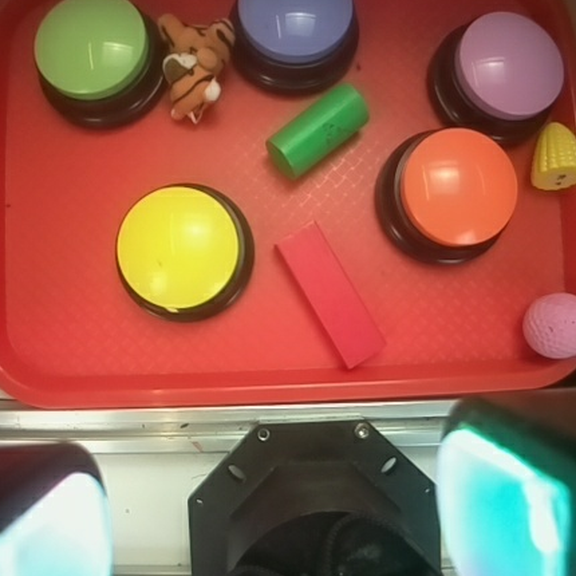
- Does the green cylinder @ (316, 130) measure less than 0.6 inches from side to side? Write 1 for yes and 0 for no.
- 0
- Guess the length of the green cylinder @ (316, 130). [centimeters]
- 6.7 centimeters
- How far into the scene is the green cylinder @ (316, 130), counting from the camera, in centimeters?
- 26.6 centimeters
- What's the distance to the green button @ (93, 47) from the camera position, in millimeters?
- 261 millimeters
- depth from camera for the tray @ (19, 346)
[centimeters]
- 28.6 centimeters
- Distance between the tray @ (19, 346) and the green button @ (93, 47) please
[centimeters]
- 19.6 centimeters
